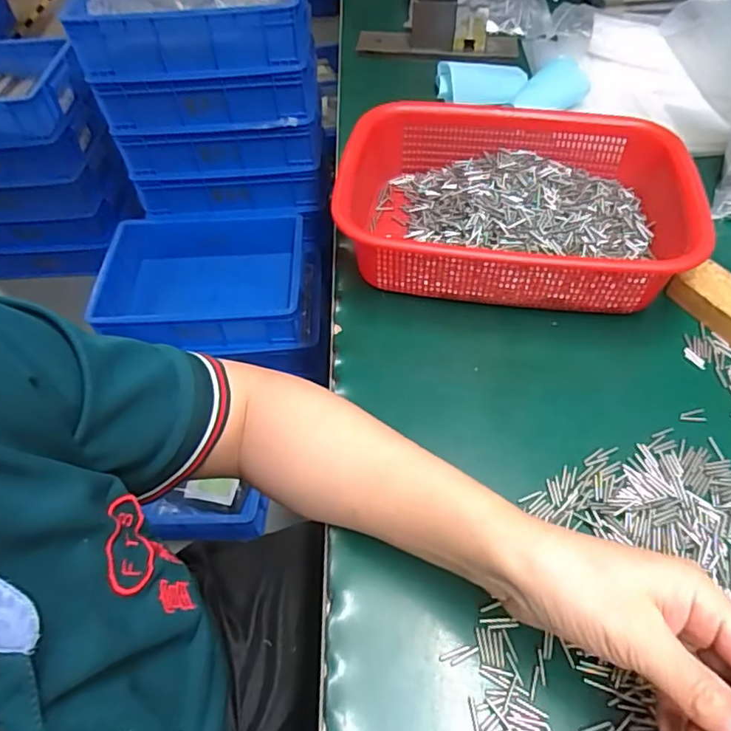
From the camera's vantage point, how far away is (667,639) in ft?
0.745

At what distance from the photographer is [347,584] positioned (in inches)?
13.34

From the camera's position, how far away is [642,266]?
15.53 inches

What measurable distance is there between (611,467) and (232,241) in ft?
3.534

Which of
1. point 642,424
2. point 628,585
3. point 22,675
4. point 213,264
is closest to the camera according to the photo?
point 22,675

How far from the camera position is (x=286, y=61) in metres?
0.991

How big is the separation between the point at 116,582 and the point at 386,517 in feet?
0.444

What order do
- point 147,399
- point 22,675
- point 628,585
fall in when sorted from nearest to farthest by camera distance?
point 22,675
point 628,585
point 147,399

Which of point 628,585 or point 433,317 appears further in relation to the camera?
point 433,317

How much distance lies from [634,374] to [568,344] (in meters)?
0.053

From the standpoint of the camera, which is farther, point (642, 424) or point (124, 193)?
point (124, 193)

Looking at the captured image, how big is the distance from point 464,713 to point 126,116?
3.717ft

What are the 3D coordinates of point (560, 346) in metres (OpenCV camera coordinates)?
(0.153, -0.015, 0.440)

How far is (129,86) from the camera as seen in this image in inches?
40.15

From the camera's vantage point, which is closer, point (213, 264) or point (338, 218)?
point (338, 218)

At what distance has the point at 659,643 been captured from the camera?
226 mm

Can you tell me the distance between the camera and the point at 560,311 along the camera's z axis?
18.15 inches

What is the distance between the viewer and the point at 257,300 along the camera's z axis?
133.4cm

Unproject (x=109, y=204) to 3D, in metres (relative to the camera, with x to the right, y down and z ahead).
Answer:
(-0.668, -0.420, 1.469)

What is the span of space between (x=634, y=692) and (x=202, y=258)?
1195 mm

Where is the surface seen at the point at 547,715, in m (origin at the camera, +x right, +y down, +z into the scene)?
(0.095, 0.182, 0.293)

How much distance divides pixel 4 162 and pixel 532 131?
127.5 cm

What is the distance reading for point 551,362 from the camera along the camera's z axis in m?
0.431
